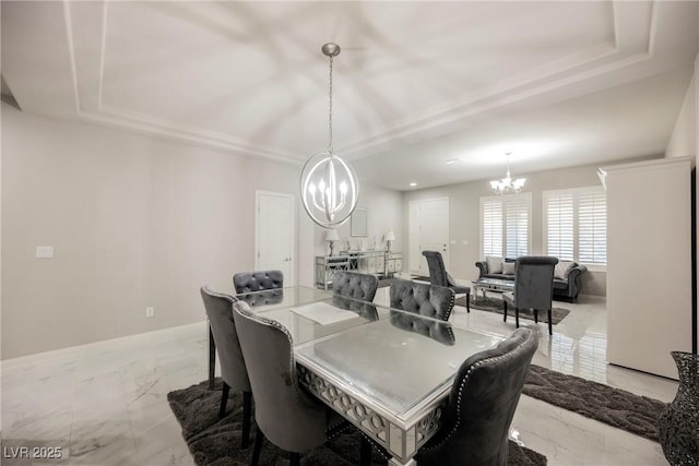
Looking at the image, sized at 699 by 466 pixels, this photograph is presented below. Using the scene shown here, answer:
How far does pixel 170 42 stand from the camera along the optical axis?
2027 mm

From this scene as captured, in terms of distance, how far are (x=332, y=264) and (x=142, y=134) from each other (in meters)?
3.93

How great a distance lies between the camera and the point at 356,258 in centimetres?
679

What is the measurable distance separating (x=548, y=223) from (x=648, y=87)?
3.96m

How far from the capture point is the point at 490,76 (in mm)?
2502

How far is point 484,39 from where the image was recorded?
6.66 ft

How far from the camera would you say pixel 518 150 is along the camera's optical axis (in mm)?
4539

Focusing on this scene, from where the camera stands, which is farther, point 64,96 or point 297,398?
point 64,96

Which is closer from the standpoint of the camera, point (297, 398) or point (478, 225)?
point (297, 398)

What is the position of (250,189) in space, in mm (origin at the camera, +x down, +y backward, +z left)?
(-717, -4527, 1622)

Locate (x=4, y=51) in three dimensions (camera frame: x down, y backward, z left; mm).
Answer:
(-1229, -1871, 2336)

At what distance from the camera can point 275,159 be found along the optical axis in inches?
186

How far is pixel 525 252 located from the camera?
250 inches

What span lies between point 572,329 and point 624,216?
6.28 ft

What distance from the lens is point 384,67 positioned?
2348 mm

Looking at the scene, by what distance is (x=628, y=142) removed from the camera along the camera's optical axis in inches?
167

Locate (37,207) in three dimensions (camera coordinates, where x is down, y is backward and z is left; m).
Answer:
(-0.26, -2.91, 3.29)

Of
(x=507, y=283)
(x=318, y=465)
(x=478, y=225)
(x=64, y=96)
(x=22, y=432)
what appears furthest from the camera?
(x=478, y=225)

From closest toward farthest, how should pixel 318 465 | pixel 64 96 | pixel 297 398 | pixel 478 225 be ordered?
1. pixel 297 398
2. pixel 318 465
3. pixel 64 96
4. pixel 478 225

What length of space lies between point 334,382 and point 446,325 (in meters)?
1.12

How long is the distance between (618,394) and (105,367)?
468cm

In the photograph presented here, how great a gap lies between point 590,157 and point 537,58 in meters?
4.05

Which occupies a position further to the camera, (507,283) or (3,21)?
(507,283)
